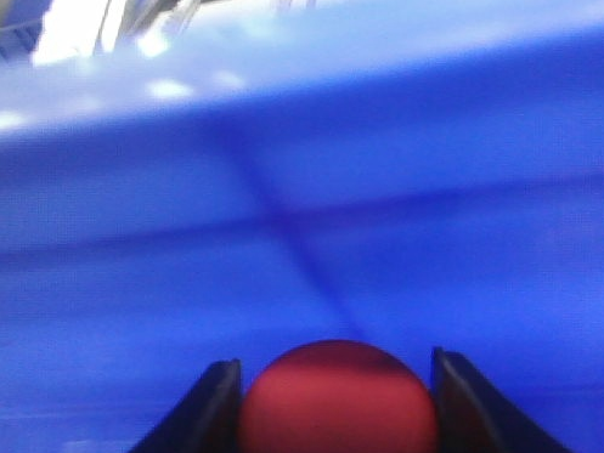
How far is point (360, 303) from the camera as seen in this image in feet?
0.407

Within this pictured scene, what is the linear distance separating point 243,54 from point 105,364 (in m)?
0.127

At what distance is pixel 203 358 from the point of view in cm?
16.3

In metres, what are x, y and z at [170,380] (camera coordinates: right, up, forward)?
(-0.040, -0.047, 0.182)

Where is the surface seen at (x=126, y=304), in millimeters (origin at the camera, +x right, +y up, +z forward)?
(-38, -17, 131)

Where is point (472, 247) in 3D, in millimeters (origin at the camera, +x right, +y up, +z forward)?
(29, -4, 100)

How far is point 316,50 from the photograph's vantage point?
6.6cm

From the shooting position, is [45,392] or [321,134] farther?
[45,392]

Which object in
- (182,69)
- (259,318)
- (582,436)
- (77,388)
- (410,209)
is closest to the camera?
(182,69)

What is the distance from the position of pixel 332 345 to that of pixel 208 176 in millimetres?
39

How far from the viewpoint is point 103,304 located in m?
0.131

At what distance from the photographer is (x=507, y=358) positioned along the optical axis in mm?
151

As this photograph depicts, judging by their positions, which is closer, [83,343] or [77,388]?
[83,343]

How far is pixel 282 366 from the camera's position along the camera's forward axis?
10.2 centimetres

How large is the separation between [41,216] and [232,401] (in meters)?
0.043

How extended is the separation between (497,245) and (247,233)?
0.042m

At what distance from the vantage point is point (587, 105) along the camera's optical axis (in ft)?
0.224

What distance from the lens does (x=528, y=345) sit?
0.465 ft

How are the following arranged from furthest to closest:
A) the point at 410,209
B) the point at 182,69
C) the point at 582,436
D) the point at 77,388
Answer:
the point at 77,388
the point at 582,436
the point at 410,209
the point at 182,69

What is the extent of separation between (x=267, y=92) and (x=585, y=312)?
92 mm

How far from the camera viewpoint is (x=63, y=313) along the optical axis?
13.7 centimetres

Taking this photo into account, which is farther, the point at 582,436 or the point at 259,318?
the point at 582,436
